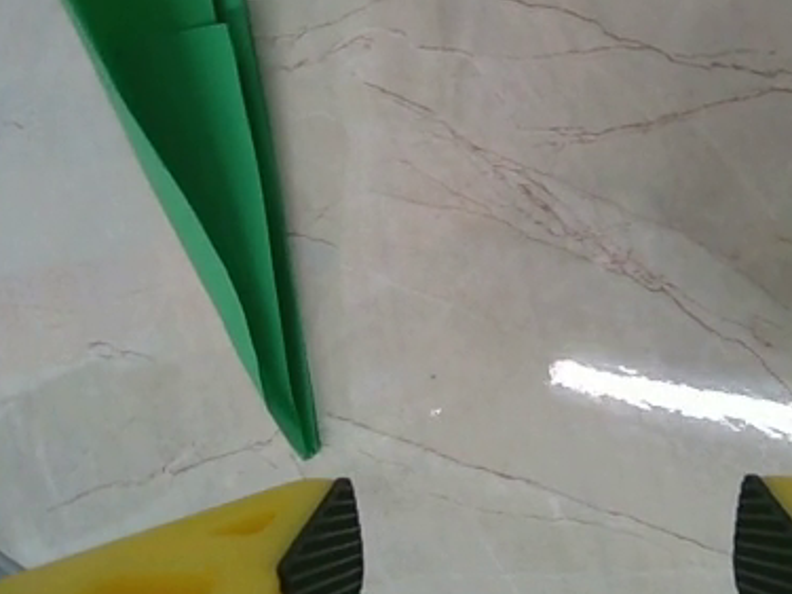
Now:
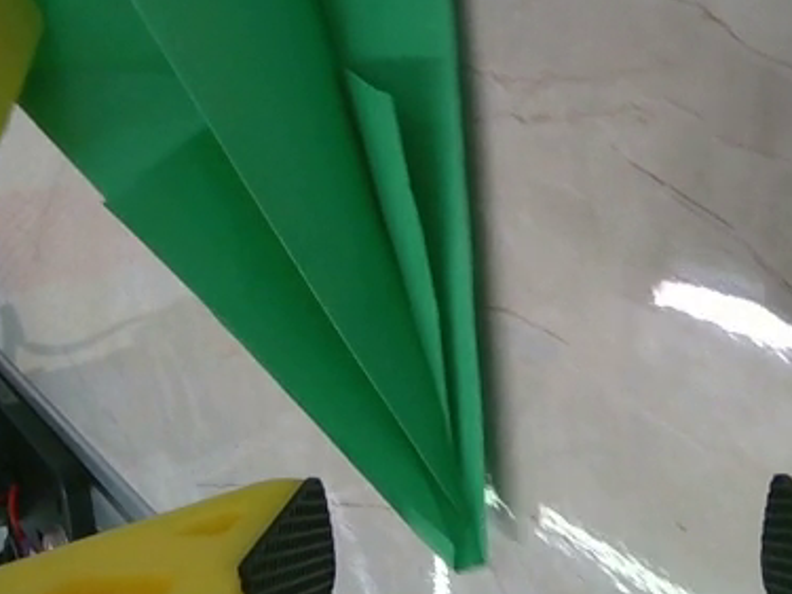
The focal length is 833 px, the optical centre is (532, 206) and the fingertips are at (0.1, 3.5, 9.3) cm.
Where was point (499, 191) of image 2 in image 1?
[280, 133]
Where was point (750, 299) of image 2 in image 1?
[453, 165]
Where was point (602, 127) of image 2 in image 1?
[343, 59]
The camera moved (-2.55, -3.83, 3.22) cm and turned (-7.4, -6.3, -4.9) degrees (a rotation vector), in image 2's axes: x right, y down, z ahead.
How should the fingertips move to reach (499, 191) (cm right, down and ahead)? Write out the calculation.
Same point in image 1: (280, 133)
Lens distortion: small
With the camera's turn undone = (280, 133) rotated by (7.4, 6.3, 4.9) degrees = (385, 9)
Parallax in y = 9 - 191 = -182 px
Pixels from centre = 9 - 206 = -197 px
Depth = (focal length * move down - pixels from centre * move ahead) / parallax = (833 * (-3.83) - (-197) * 3.22) / (-182) = (-3190.39 - (-634.34)) / (-182) = -2556.05 / (-182) = 14.0 cm
Right of the camera = (x - centre x) * depth / focal length = (499 - 532) * 14.0 / 833 = -0.6 cm
Down from the camera = (y - centre y) * depth / focal length = (191 - 206) * 14.0 / 833 = -0.3 cm
From the fingertips = (right, down, depth) - fingertips = (-0.6, -0.3, 14.0) - (0.1, 3.5, 9.3) = (-0.7, -3.8, 4.7) cm
If I closed now, would that point be between the fingertips? no
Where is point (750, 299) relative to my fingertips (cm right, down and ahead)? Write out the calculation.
Same point in image 1: (453, 165)
Lens distortion: small
With the camera's turn undone = (453, 165) rotated by (7.4, 6.3, 4.9) degrees = (553, 53)
Parallax in y = 53 - 299 = -246 px
Pixels from centre = 53 - 206 = -153 px
Depth = (focal length * move down - pixels from centre * move ahead) / parallax = (833 * (-3.83) - (-153) * 3.22) / (-246) = (-3190.39 - (-492.66)) / (-246) = -2697.73 / (-246) = 11.0 cm
Right of the camera = (x - centre x) * depth / focal length = (750 - 532) * 11.0 / 833 = 2.9 cm
Down from the camera = (y - centre y) * depth / focal length = (299 - 206) * 11.0 / 833 = 1.2 cm
From the fingertips = (right, down, depth) - fingertips = (2.9, 1.2, 11.0) - (0.1, 3.5, 9.3) = (2.8, -2.3, 1.7) cm
If I closed now, would that point be between the fingertips? no
